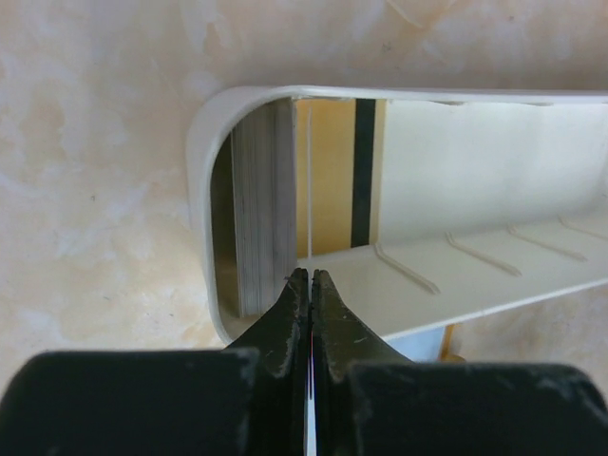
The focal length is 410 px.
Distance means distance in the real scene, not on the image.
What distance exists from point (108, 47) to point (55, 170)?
5.7 centimetres

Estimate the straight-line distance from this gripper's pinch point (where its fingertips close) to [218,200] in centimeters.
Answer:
4.6

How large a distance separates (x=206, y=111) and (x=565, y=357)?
1.304 ft

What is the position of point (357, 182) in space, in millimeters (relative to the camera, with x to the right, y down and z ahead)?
(31, -26, 233)

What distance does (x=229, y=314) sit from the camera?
0.162 meters

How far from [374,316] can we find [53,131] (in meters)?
0.160

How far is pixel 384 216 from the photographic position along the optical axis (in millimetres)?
249

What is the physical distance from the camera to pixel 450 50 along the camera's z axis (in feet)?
0.757

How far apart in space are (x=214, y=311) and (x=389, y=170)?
141mm

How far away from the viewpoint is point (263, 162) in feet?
0.501

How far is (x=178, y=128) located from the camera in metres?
0.191

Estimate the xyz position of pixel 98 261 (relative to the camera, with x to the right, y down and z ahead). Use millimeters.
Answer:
(-98, 16, 197)

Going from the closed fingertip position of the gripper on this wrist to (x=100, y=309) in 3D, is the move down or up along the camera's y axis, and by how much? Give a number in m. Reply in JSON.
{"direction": "down", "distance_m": 0.021}

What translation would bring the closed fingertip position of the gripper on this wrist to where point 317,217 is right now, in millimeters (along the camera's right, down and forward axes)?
(5, -25, 81)

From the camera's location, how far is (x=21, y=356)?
198 mm

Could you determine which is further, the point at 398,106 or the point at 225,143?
the point at 398,106

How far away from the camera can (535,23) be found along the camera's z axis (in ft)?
0.806

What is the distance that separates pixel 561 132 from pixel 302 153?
19.5 cm

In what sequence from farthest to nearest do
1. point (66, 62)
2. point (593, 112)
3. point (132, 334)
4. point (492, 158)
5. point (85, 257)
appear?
1. point (593, 112)
2. point (492, 158)
3. point (132, 334)
4. point (85, 257)
5. point (66, 62)

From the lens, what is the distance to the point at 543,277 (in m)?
0.220

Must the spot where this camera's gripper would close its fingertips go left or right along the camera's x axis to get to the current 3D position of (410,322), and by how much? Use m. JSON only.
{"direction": "right", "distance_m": 0.045}

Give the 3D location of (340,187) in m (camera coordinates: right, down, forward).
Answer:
(0.021, -0.023, 0.230)

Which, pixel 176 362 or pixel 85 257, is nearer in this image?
pixel 176 362

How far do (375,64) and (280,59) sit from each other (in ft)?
0.174

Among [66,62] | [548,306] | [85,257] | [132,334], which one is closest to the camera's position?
[66,62]

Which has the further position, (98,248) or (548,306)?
(548,306)

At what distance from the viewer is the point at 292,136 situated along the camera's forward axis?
15.4 cm
